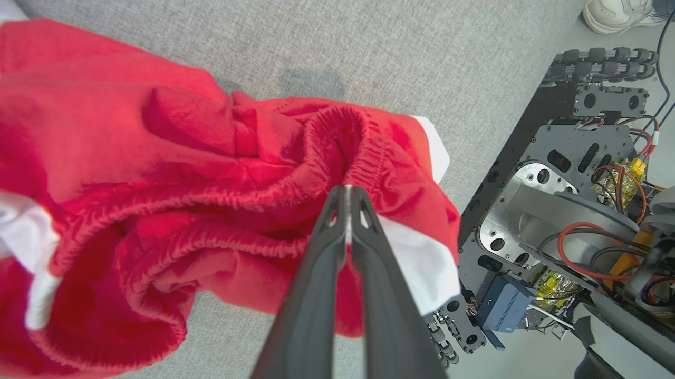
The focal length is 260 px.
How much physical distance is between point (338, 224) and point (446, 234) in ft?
0.17

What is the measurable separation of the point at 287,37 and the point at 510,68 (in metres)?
0.14

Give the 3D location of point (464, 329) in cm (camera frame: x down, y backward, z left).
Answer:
(27.5, -45.8, -23.3)

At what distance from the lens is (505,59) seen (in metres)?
0.16

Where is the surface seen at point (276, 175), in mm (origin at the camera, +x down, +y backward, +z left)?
(-2, -111, 27)

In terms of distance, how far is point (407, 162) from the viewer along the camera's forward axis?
0.380ft

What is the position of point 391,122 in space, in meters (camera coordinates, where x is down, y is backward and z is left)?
(-0.028, -0.124, -0.026)

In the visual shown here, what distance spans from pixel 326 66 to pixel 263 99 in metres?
0.04

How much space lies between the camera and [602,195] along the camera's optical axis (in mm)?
462

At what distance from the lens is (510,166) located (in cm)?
42.4

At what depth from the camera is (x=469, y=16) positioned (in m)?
0.14

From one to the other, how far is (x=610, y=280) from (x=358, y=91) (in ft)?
1.24

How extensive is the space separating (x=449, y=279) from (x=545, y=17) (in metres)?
0.19

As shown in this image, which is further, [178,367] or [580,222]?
[580,222]

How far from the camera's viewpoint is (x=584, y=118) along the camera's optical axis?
0.40 meters

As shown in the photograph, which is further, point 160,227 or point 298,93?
point 298,93

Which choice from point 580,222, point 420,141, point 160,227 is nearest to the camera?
point 160,227

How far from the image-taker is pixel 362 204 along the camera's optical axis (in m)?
0.09

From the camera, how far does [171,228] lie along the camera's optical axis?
0.11 meters

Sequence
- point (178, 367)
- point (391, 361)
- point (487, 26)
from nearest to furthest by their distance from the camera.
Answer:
point (391, 361) → point (487, 26) → point (178, 367)

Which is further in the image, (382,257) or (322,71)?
(322,71)

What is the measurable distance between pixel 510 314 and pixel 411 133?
0.54 m

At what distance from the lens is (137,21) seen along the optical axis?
0.11 m
